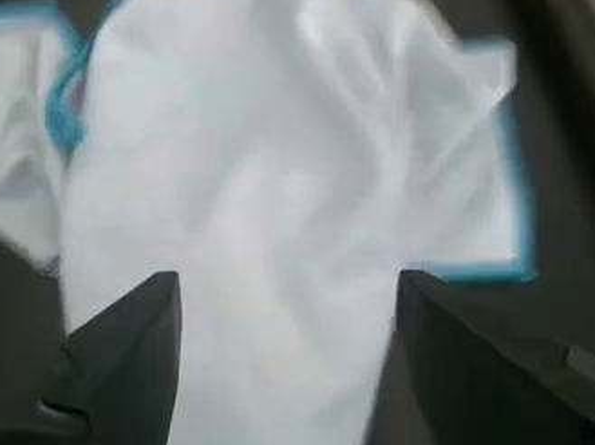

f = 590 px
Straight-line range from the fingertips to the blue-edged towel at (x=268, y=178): 11.0cm.
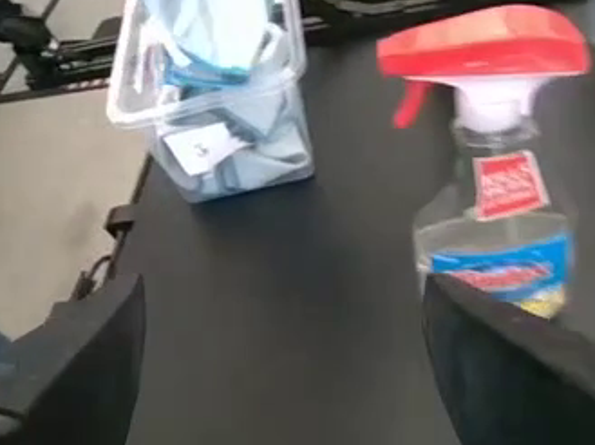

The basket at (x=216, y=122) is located 44.1cm from the end effector's fingertips.
